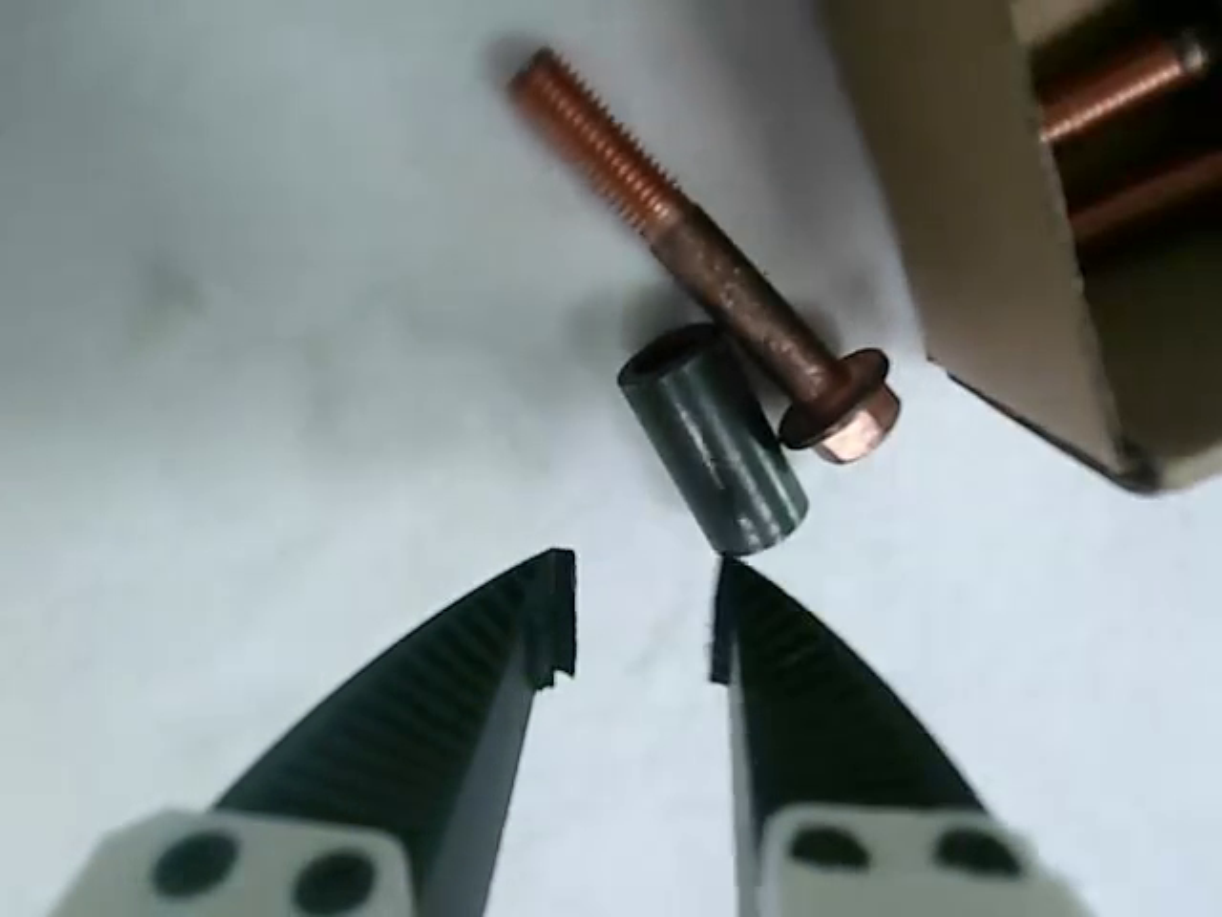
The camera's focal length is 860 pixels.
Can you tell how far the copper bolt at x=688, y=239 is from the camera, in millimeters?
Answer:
125 mm
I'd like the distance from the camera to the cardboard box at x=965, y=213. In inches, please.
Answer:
4.3 in
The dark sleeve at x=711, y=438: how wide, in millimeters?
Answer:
17 mm
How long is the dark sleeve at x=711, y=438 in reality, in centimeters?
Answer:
3.8 cm
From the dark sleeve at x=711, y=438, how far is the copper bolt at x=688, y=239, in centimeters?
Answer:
2.9 cm
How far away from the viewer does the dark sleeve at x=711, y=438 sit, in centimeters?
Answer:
13.0 cm
